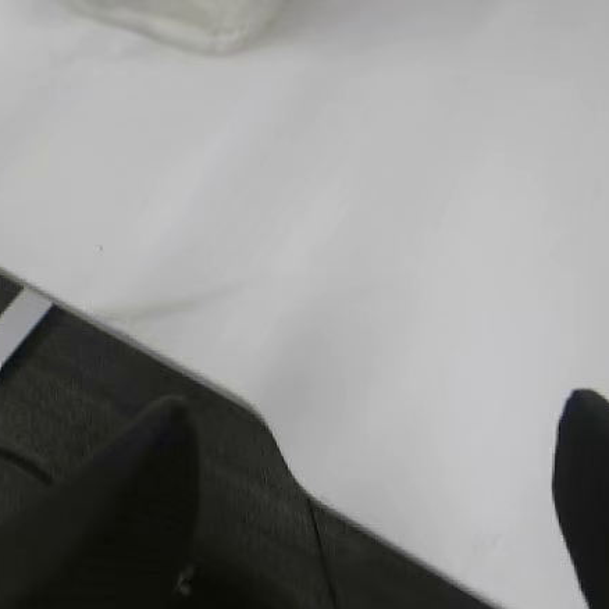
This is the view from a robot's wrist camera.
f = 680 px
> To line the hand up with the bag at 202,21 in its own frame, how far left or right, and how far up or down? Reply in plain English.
The in-plane displacement from the gripper axis to the bag at 202,21 amounts to 10.7 cm to the left and 5.8 cm up.
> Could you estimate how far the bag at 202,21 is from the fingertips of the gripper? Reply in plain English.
The gap between the jaw tips and the bag at 202,21 is about 40.4 cm.
